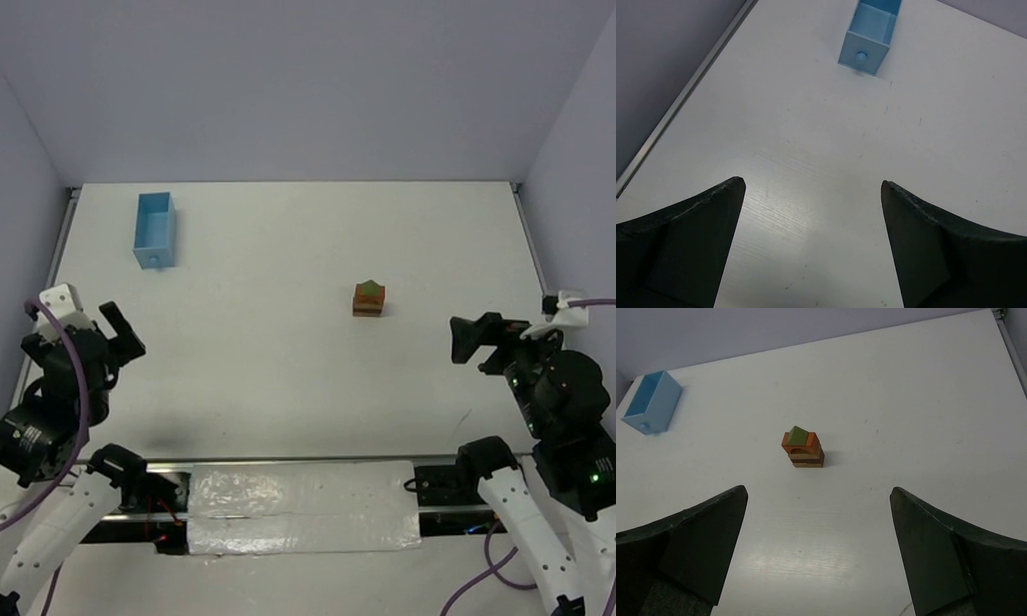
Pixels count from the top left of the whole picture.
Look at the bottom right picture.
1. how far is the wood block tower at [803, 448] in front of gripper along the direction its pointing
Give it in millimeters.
approximately 222 mm
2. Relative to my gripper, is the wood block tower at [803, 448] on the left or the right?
left
